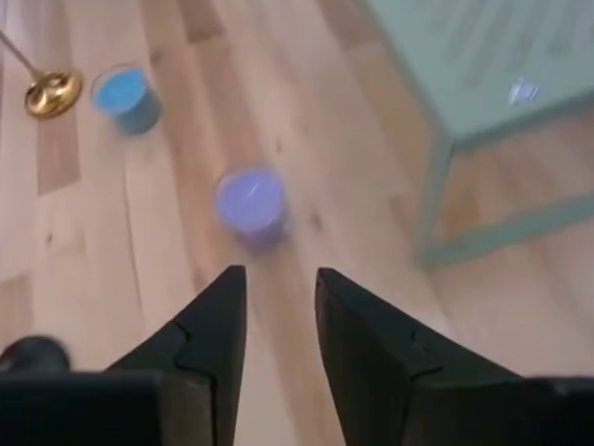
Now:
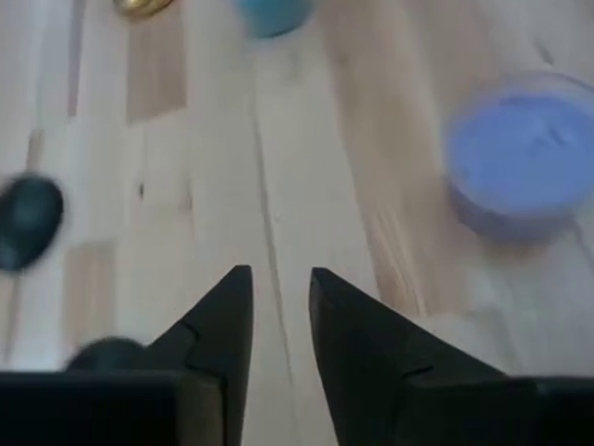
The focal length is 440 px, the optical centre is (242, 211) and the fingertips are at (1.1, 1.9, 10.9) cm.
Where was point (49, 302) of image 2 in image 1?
out of view
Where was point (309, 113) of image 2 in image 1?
[158, 184]
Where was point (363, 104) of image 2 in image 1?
[189, 178]
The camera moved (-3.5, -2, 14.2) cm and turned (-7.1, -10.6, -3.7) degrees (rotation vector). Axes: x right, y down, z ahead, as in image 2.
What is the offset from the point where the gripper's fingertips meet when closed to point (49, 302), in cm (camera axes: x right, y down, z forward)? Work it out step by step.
In image 1: out of view, so can't triangulate
Depth ~ 25.4 cm
Right of the camera = (x - centre x) * depth / focal length = (49 - 242) * 25.4 / 440 = -11.1 cm
Down from the camera = (y - centre y) * depth / focal length = (302 - 211) * 25.4 / 440 = 5.3 cm
Offset = (right, down, depth) - fingertips = (-11.1, 5.3, 25.4) - (1.1, 1.9, 10.9) = (-12.2, 3.4, 14.5) cm
Would closing now pinch that exact spot? no
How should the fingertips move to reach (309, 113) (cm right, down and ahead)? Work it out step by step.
In image 1: (158, 184)
Lens distortion: small
Corrected for the turn = (158, 184) rotated by (7.1, 10.6, 3.7) degrees = (243, 127)
Shift in x = 243 - 309 = -66 px
Pixels from centre = 243 - 242 = 1 px
Depth = (focal length * move right - pixels from centre * move ahead) / shift = (440 * (-3.5) - 1 * 14.2) / (-66) = (-1540 - 14.2) / (-66) = -1554.2 / (-66) = 23.5 cm
Right of the camera = (x - centre x) * depth / focal length = (309 - 242) * 23.5 / 440 = 3.6 cm
Down from the camera = (y - centre y) * depth / focal length = (113 - 211) * 23.5 / 440 = -5.2 cm
Offset = (right, down, depth) - fingertips = (3.6, -5.2, 23.5) - (1.1, 1.9, 10.9) = (2.5, -7.1, 12.6) cm
Would closing now pinch that exact spot? no
